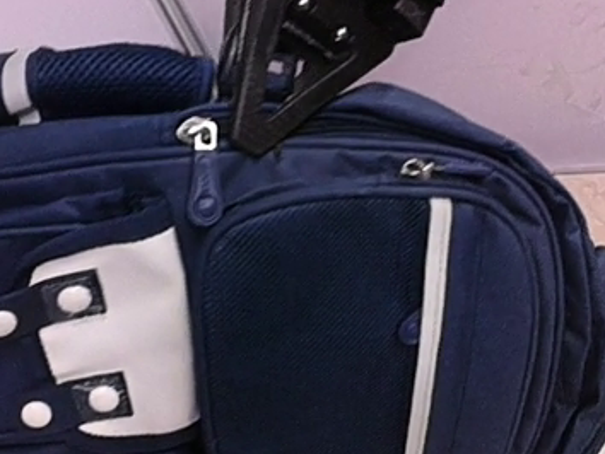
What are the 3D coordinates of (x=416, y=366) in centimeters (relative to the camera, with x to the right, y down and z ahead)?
(5.2, 6.3, 26.6)

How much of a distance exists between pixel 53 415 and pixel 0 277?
72 mm

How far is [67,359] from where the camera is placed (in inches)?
9.48

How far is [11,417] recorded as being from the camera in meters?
0.248

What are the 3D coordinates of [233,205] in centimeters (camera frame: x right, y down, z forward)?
(-2.7, -0.8, 23.3)

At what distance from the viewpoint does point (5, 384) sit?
0.242 m

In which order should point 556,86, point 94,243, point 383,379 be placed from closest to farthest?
point 94,243, point 383,379, point 556,86

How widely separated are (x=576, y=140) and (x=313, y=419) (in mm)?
595

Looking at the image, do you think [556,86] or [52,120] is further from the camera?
[556,86]

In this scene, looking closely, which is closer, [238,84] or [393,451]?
[238,84]

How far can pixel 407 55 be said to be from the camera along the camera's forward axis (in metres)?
0.736

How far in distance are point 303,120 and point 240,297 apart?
76 millimetres

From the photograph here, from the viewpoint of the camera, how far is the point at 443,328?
0.261 m

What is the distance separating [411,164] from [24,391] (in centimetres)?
19.5

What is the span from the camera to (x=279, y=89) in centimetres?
24.0

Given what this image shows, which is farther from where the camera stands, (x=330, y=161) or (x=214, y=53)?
(x=214, y=53)

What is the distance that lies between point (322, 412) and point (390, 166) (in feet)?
0.378

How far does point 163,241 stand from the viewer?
230mm

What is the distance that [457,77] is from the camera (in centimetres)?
72.9

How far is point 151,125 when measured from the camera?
0.754 ft

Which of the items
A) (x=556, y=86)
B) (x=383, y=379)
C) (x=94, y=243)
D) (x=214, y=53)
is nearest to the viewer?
(x=94, y=243)

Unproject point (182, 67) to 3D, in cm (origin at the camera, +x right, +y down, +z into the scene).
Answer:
(-4.9, -6.6, 24.0)
